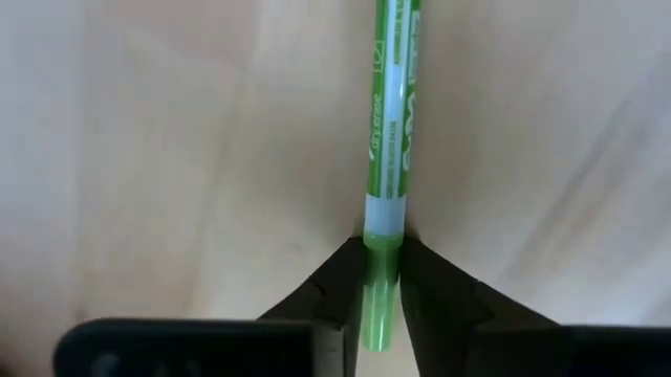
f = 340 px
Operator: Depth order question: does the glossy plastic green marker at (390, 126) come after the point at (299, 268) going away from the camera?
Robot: No
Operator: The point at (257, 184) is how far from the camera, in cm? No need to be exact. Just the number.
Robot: 10
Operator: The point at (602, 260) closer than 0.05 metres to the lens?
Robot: No
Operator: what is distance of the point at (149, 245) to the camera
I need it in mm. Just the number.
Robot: 113
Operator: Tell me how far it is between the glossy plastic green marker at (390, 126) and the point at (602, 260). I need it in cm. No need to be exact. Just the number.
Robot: 7
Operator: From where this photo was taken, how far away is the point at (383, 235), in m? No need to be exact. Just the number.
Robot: 0.09
